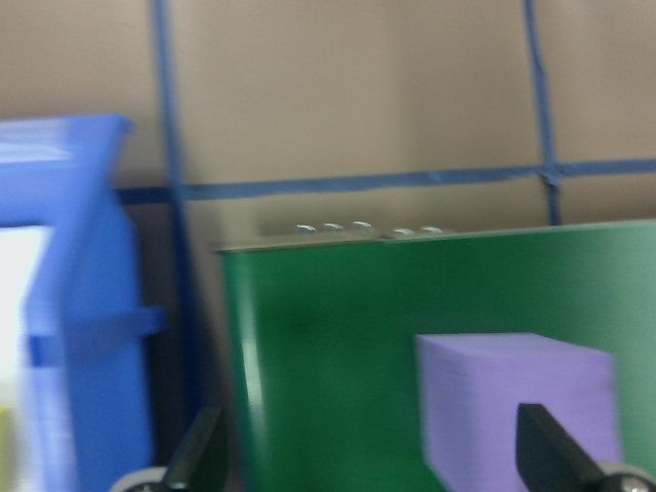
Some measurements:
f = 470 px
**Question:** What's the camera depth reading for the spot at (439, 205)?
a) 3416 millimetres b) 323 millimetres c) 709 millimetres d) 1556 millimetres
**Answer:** b

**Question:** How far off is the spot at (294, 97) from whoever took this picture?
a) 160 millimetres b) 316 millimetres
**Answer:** b

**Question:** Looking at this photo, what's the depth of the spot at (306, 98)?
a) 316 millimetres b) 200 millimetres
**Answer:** a

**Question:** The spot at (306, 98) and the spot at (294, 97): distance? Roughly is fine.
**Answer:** 8 millimetres

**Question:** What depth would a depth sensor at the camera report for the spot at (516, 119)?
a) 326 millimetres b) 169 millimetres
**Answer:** a

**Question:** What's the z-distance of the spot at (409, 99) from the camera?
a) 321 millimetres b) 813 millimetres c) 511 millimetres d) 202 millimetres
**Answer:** a

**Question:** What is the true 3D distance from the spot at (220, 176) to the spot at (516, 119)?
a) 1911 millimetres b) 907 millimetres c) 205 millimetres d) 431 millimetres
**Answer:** c

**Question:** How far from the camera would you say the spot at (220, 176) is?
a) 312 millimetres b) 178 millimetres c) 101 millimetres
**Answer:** a

